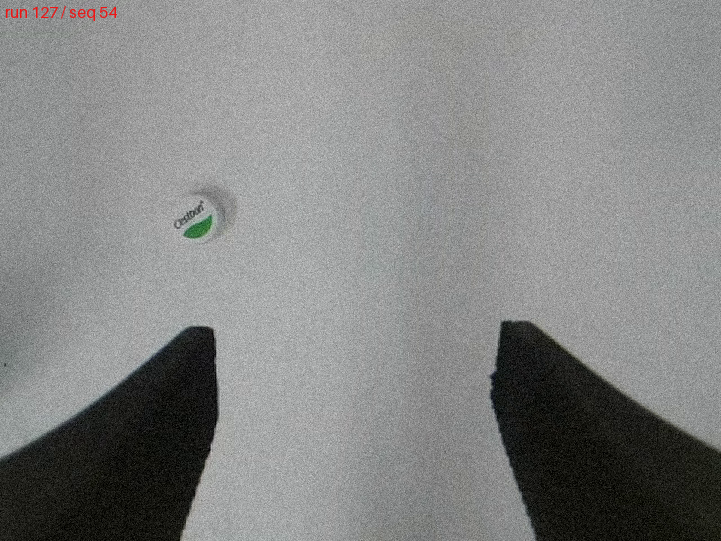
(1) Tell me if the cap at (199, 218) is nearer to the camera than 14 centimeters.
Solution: no
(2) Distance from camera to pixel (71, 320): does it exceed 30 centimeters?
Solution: yes
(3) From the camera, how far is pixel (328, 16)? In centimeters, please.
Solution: about 33.6 centimeters
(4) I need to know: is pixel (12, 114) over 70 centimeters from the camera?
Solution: no
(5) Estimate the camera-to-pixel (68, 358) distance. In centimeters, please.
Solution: about 35.7 centimeters
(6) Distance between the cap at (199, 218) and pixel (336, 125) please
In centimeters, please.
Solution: about 10.0 centimeters
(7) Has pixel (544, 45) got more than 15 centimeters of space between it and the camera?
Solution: yes
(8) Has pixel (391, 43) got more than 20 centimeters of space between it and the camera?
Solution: yes
